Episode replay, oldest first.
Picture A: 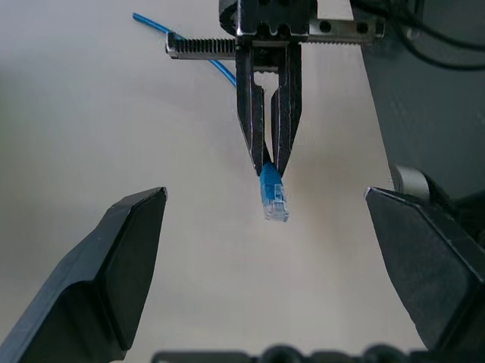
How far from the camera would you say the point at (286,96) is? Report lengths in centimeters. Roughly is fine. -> 16 cm
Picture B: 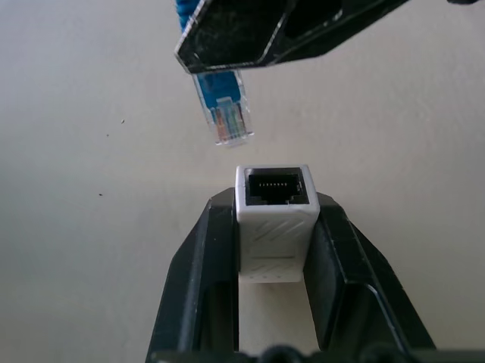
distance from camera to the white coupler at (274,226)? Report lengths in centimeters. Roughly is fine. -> 8 cm
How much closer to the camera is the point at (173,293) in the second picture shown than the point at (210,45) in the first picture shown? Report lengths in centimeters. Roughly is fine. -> 10 cm
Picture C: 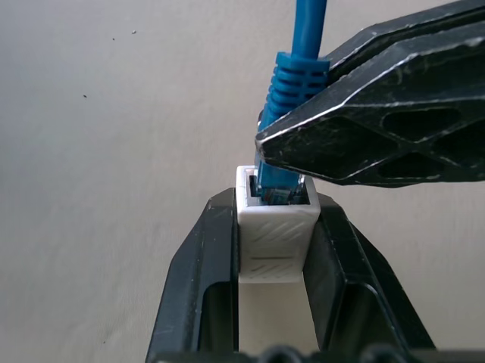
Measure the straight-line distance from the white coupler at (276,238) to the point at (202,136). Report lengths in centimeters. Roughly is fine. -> 6 cm
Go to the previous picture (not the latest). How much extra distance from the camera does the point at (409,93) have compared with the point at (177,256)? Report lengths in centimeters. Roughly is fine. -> 8 cm
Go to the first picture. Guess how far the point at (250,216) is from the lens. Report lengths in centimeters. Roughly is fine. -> 18 cm
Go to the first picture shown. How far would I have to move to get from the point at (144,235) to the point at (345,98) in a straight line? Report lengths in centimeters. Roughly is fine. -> 22 cm
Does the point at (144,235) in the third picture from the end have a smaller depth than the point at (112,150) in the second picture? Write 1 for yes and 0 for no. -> 1
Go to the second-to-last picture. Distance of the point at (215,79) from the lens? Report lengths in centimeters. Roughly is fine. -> 8 cm
